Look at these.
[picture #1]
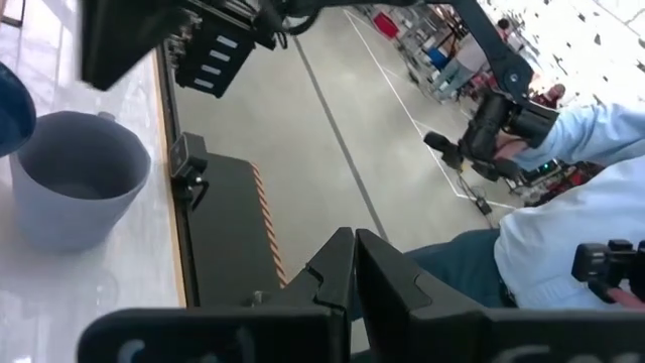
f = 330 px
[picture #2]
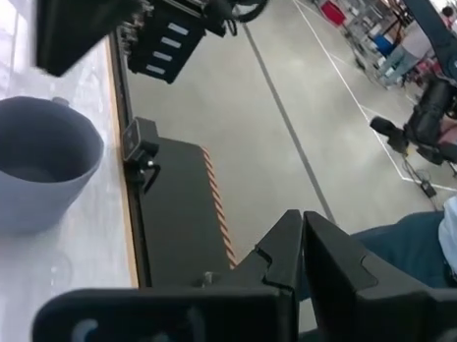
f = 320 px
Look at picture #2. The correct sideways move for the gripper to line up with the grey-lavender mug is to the left.
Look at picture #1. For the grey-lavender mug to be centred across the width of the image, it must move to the right.
